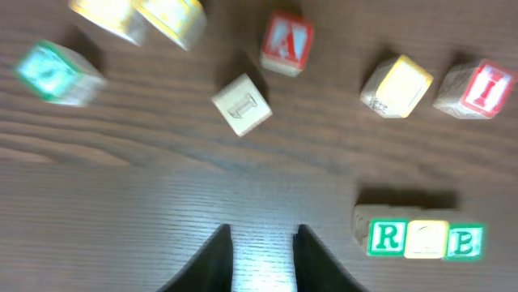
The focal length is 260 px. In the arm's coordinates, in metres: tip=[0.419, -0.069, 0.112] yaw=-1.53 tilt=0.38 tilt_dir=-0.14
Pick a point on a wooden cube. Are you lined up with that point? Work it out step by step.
Wooden cube: at (477, 85)
Spot straight below the gripper: (249, 174)
Error right in the image ≈ 0.162 m
Error up in the image ≈ 0.071 m
Image right, in the arm's axes = (cos(yaw), sin(yaw)) = (cos(-1.53), sin(-1.53)) = (0.041, -0.999)
Image up, in the arm's axes = (-sin(yaw), cos(yaw)) = (0.999, 0.041)
Move = error right * image right + error up * image up = 0.162 * (0.041, -0.999) + 0.071 * (0.999, 0.041) = (0.078, -0.159) m
New position = tip + move = (0.419, -0.069) + (0.078, -0.159) = (0.497, -0.228) m
Length of the move = sqrt(0.078^2 + (-0.159)^2) = 0.177 m
Lined up (within 0.02 m)? 0.177 >= 0.02, so no
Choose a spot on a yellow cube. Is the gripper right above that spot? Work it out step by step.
Yellow cube: at (426, 231)
Spot straight below the gripper: (249, 174)
Error right in the image ≈ 0.134 m
Error up in the image ≈ -0.037 m
Image right, in the arm's axes = (cos(yaw), sin(yaw)) = (cos(-1.53), sin(-1.53)) = (0.041, -0.999)
Image up, in the arm's axes = (-sin(yaw), cos(yaw)) = (0.999, 0.041)
Move = error right * image right + error up * image up = 0.134 * (0.041, -0.999) + (-0.037) * (0.999, 0.041) = (-0.031, -0.135) m
New position = tip + move = (0.419, -0.069) + (-0.031, -0.135) = (0.388, -0.204) m
Length of the move = sqrt((-0.031)^2 + (-0.135)^2) = 0.139 m
Lined up (within 0.02 m)? 0.139 >= 0.02, so no
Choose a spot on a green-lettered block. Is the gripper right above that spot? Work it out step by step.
Green-lettered block: at (466, 234)
Spot straight below the gripper: (249, 174)
Error right in the image ≈ 0.166 m
Error up in the image ≈ -0.040 m
Image right, in the arm's axes = (cos(yaw), sin(yaw)) = (cos(-1.53), sin(-1.53)) = (0.041, -0.999)
Image up, in the arm's axes = (-sin(yaw), cos(yaw)) = (0.999, 0.041)
Move = error right * image right + error up * image up = 0.166 * (0.041, -0.999) + (-0.040) * (0.999, 0.041) = (-0.033, -0.167) m
New position = tip + move = (0.419, -0.069) + (-0.033, -0.167) = (0.386, -0.236) m
Length of the move = sqrt((-0.033)^2 + (-0.167)^2) = 0.170 m
Lined up (within 0.02 m)? 0.170 >= 0.02, so no
